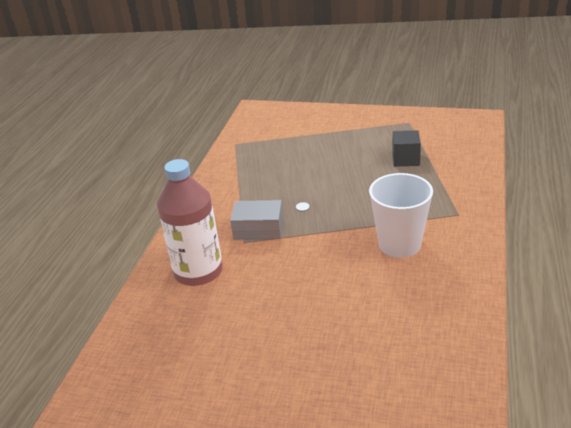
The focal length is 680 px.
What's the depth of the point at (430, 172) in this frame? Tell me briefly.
110.8 cm.
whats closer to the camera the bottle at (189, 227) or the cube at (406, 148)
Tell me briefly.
The bottle, by the look of it.
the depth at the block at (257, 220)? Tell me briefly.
About 98.2 cm from the camera.
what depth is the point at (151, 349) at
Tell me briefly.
Depth: 84.4 cm.
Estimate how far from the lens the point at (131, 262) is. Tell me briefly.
Roughly 240.2 cm.
